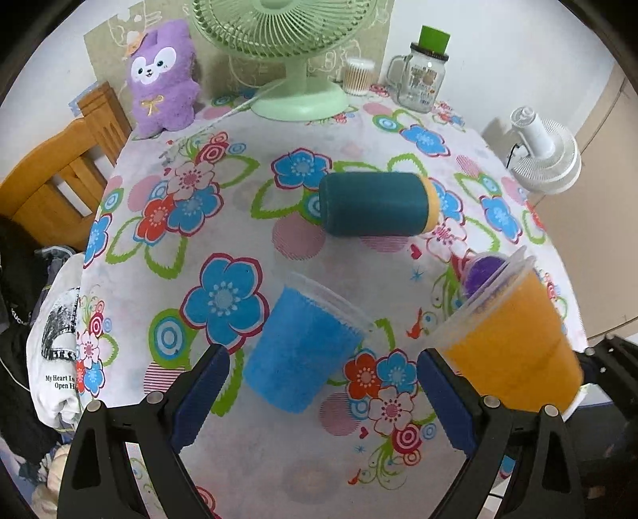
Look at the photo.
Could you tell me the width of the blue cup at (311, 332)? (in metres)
0.056 metres
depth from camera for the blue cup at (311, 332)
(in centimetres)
14.2 centimetres
